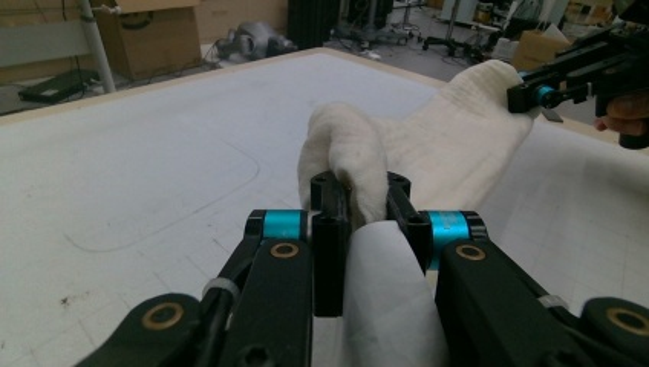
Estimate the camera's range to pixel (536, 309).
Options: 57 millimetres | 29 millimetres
57 millimetres
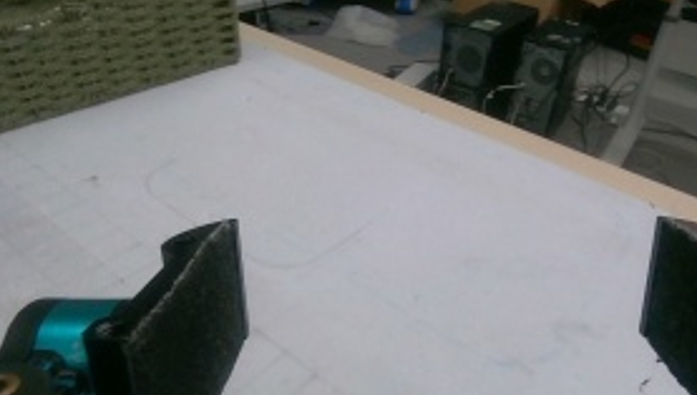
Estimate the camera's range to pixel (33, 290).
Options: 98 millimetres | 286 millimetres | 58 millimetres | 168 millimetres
286 millimetres
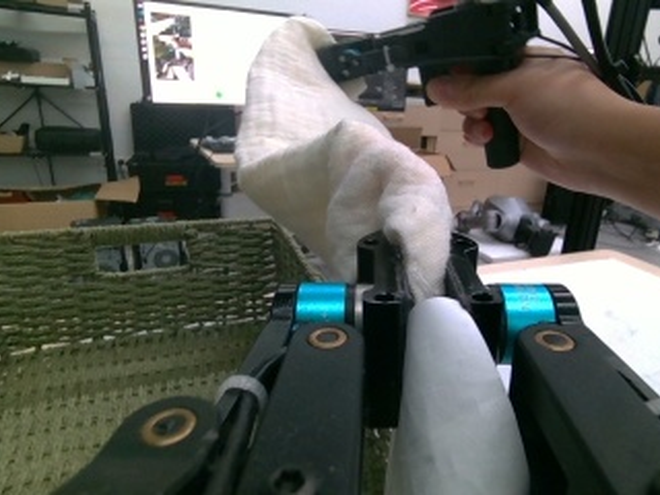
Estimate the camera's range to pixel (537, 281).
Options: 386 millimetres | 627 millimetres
627 millimetres
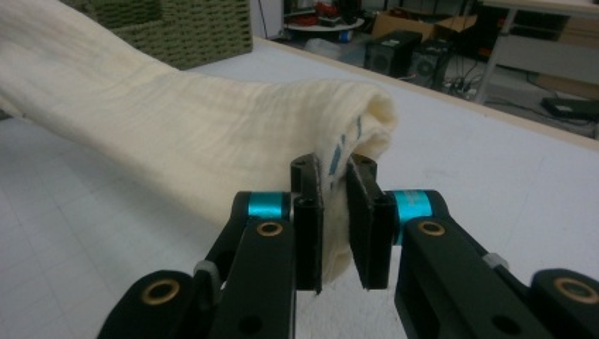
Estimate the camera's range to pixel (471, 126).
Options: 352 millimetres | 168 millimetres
352 millimetres
